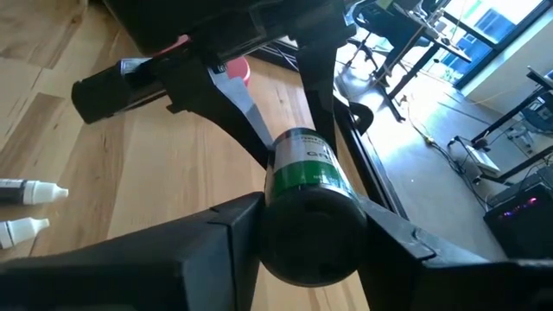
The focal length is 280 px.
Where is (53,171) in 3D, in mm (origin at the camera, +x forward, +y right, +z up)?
(234, -193, -13)

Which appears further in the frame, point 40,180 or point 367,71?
point 367,71

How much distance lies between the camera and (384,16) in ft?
8.046

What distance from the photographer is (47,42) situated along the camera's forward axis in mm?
320

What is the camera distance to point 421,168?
240.7 cm

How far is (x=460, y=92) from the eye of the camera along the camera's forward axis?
4.517 metres

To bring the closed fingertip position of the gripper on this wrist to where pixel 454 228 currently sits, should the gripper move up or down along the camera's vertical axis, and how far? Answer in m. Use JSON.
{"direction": "down", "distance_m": 0.513}

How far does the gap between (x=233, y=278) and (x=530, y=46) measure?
5324mm

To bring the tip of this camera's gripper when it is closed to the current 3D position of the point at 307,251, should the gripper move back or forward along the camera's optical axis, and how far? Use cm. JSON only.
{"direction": "back", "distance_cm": 2.3}

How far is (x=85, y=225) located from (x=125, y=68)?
0.498 feet

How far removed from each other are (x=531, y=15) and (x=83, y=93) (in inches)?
212.17

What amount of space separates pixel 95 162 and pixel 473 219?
8.857 feet

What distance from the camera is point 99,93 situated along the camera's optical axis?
134mm

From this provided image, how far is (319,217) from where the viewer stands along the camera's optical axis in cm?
8.3

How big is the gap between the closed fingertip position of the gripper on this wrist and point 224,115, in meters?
0.068

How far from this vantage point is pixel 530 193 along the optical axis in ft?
7.088

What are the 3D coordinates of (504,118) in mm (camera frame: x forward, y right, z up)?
(2881, 2304, 383)

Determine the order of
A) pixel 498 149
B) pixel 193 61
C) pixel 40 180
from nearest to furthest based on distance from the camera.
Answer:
pixel 193 61 → pixel 40 180 → pixel 498 149

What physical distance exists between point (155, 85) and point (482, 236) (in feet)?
8.712

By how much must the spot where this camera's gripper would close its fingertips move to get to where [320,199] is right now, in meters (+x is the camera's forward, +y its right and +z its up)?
(-0.028, 0.001, 0.006)

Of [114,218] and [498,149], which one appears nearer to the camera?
[114,218]

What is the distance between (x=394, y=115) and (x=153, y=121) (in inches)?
115.74

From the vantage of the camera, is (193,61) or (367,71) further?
(367,71)

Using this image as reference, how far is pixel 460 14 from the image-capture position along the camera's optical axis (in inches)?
152.31

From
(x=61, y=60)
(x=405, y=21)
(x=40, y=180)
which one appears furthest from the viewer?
(x=405, y=21)

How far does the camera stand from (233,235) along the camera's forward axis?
2.56 inches

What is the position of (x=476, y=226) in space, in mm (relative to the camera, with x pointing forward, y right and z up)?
(2203, 1542, -563)
